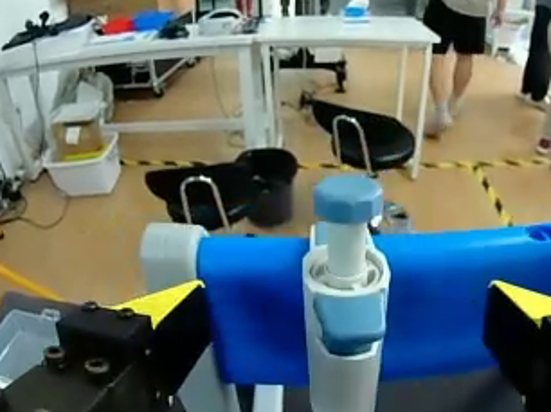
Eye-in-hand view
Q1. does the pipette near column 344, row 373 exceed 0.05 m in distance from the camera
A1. Yes.

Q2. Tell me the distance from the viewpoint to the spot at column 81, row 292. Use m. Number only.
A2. 1.44

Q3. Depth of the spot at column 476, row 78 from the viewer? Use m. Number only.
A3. 2.97

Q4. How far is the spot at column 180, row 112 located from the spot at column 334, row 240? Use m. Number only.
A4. 2.76

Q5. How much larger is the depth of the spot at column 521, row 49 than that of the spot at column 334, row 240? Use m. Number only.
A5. 3.27

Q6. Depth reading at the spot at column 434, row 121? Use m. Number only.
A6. 2.19

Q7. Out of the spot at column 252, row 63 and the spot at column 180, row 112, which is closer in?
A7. spot at column 252, row 63

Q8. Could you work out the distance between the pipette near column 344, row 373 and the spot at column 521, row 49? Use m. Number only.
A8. 4.58

